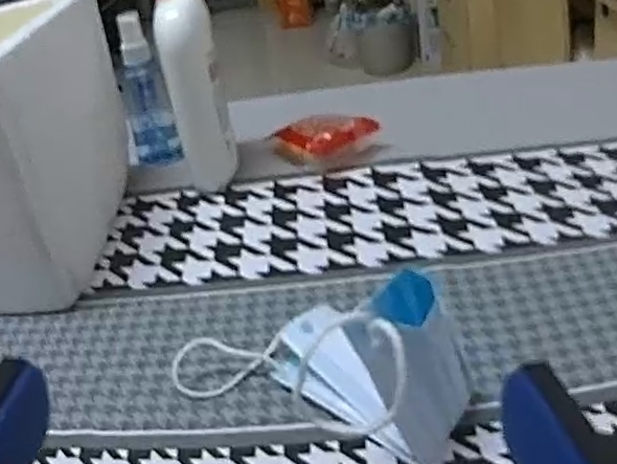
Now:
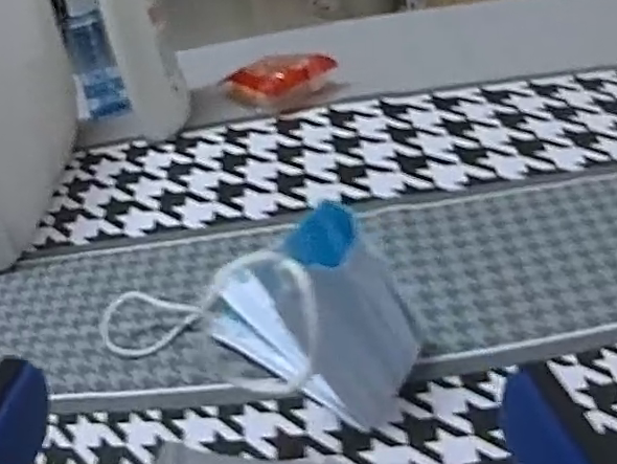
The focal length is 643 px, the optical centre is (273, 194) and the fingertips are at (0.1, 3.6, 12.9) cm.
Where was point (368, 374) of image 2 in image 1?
[430, 419]
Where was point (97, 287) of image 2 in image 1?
[160, 331]
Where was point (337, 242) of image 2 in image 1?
[413, 304]
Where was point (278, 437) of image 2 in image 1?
out of view
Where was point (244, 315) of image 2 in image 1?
[308, 363]
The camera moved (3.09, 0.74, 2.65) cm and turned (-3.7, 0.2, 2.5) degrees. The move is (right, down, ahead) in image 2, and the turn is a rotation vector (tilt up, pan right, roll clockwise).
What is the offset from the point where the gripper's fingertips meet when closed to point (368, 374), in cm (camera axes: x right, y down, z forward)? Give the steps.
Same point in image 1: (430, 419)
Lens distortion: too large to triangulate
Depth ≈ 21.6 cm
Right of the camera ≈ 3.3 cm
Down from the camera ≈ 6.3 cm
From the fingertips = (right, down, depth) - fingertips = (3.3, 6.3, 21.6) - (0.1, 3.6, 12.9) = (3.2, 2.7, 8.7) cm
If I closed now, would that point be between the fingertips? no
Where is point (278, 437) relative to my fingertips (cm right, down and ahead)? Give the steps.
Same point in image 1: out of view, so can't triangulate
Depth ≈ 23.2 cm
Right of the camera ≈ 0.2 cm
Down from the camera ≈ 9.2 cm
From the fingertips = (right, down, depth) - fingertips = (0.2, 9.2, 23.2) - (0.1, 3.6, 12.9) = (0.1, 5.6, 10.3) cm
If I closed now, would that point be between the fingertips? no
